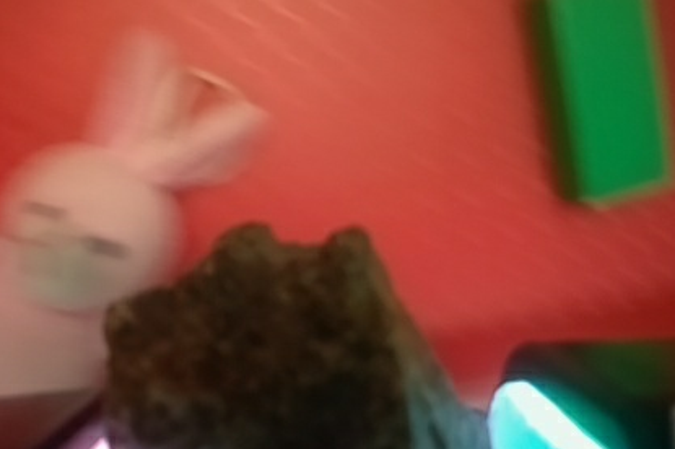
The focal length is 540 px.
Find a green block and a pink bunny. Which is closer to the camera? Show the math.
Green block: pixel (594, 25), depth ~ 14.0 cm
Pink bunny: pixel (87, 220), depth ~ 11.5 cm
Comparison: 11.5 < 14.0
Closer: pink bunny
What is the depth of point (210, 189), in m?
0.146
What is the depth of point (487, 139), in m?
0.156
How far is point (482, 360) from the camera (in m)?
0.160
